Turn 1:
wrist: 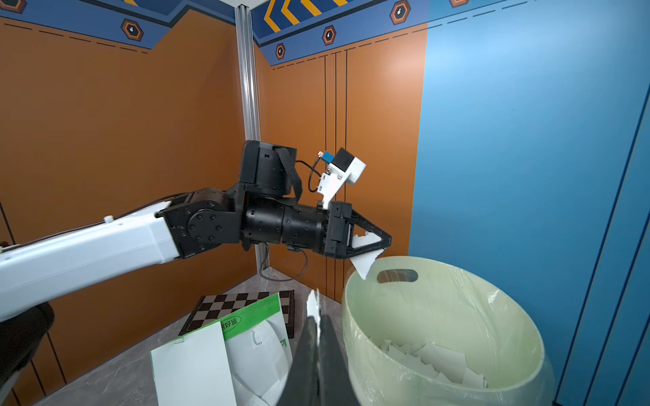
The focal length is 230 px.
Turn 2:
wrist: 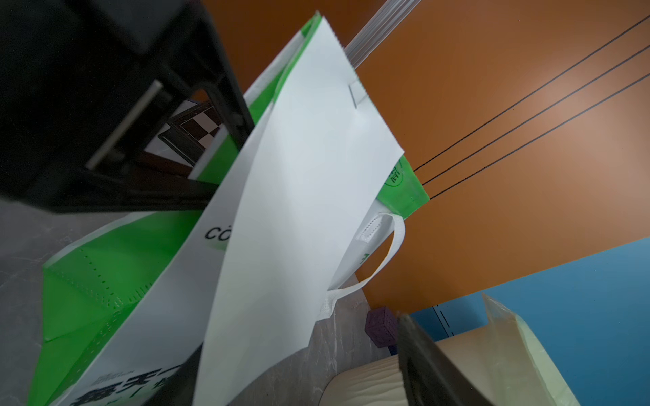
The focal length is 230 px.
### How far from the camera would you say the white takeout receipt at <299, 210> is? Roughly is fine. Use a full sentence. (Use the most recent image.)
The distance from the camera to the white takeout receipt at <299, 210> is 10 cm.

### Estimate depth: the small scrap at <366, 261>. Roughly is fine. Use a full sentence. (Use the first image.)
Measured from the camera, the small scrap at <366, 261> is 33 cm away.

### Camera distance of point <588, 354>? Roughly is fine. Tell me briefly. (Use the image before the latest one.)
The range from the camera to point <588, 354> is 44 cm.

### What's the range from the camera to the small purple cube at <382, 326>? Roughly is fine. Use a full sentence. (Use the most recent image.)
Relative to the camera, the small purple cube at <382, 326> sits at a depth of 51 cm.

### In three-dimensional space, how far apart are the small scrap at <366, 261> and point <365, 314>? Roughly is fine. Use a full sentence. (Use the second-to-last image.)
The vector from the small scrap at <366, 261> to point <365, 314> has a length of 19 cm.

